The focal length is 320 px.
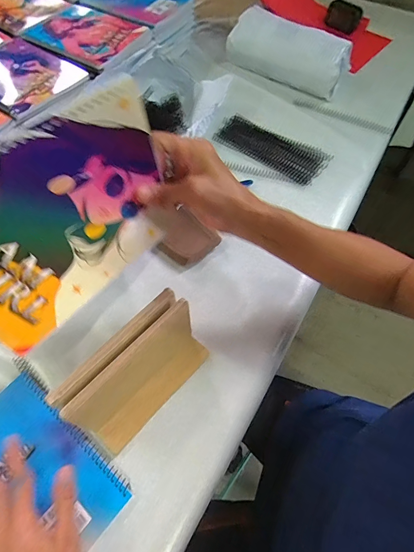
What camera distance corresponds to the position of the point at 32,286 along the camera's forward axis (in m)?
0.260

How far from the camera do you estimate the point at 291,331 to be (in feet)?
1.467

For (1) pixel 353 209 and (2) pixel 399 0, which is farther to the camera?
(2) pixel 399 0

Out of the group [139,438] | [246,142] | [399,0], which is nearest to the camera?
[139,438]

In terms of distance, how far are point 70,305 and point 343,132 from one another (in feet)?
2.045

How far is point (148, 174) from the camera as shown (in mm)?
292

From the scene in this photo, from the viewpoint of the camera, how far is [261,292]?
474mm

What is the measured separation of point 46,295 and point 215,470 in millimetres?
264

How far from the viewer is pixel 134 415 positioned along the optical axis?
1.225ft

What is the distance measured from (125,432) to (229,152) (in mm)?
507

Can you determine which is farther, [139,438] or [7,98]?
[7,98]

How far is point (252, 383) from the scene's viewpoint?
16.08 inches

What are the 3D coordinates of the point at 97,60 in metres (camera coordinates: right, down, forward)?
(-0.196, -0.384, 0.569)

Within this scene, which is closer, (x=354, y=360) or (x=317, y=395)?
(x=317, y=395)

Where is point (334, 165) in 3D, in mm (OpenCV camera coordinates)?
(238, -207, 606)

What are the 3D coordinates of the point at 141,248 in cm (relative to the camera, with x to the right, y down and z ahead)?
(-6.6, -2.7, 31.7)

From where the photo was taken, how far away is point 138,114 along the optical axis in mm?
247

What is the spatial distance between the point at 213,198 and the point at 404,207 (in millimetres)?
1531

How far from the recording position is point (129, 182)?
0.285 m

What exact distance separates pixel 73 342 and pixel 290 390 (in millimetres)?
389

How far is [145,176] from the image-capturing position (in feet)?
0.952

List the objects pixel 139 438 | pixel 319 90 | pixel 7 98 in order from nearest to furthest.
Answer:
pixel 139 438
pixel 7 98
pixel 319 90

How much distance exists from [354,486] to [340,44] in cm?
76.6
